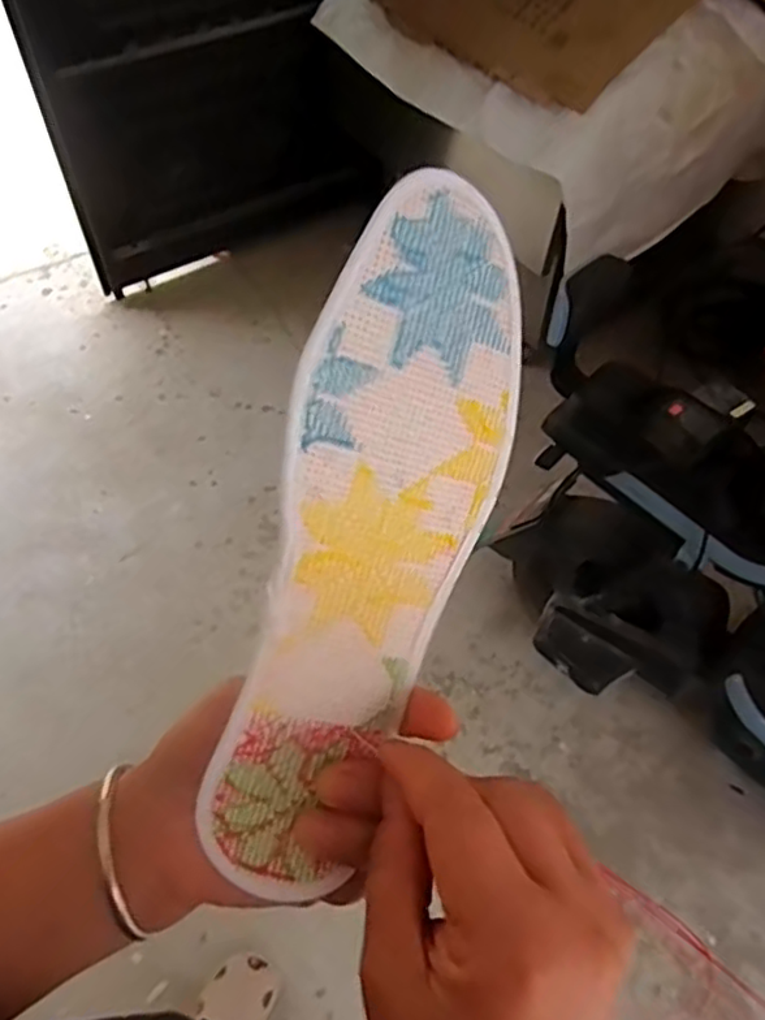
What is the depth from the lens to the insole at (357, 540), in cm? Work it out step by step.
Opposite edges: (456, 174), (289, 906)
Actual span across the view ≈ 26.2 cm
Span in pixels = √((456 - 289)² + (906 - 174)²) = 751 px
Focal length ≈ 730 px
Depth = focal length × actual span / span in pixels = 730 × 26.2 / 751 = 25.5 cm
